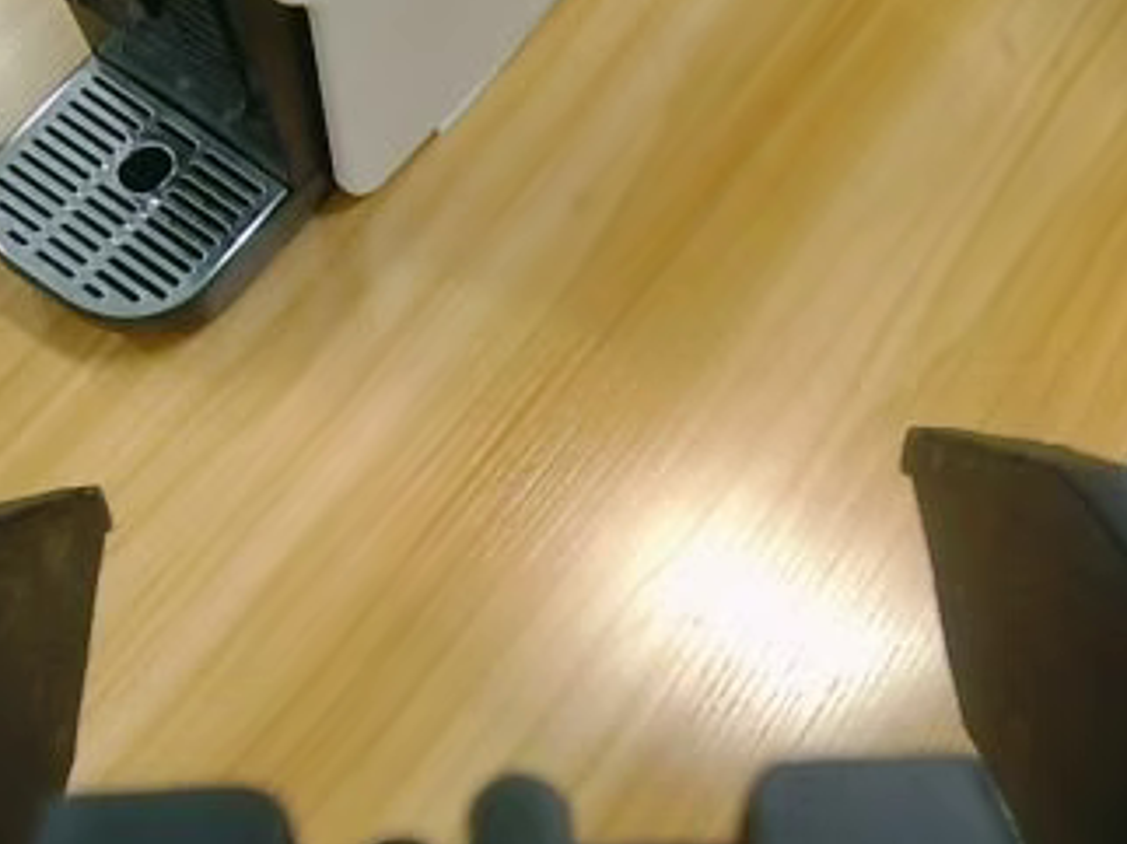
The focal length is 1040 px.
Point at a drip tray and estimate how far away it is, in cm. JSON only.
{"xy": [124, 204], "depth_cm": 33.8}
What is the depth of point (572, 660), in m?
0.335
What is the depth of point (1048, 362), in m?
0.374
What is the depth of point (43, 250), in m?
0.330
